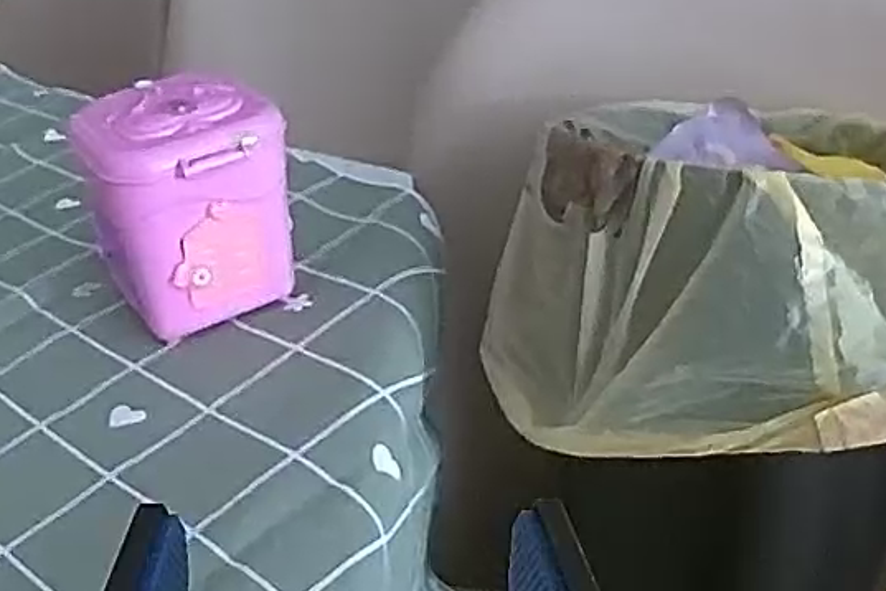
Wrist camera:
Side to side, the width of the pink box at [182, 157] is about 3in.
The camera sees the pink box at [182, 157] at a depth of 15in.
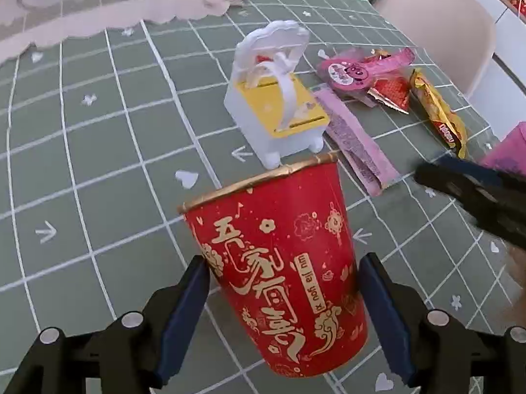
Side to side, the width of the red paper cup at [273, 237] is about 2in.
The camera sees the yellow wrapper at [449, 124] at a depth of 11in.
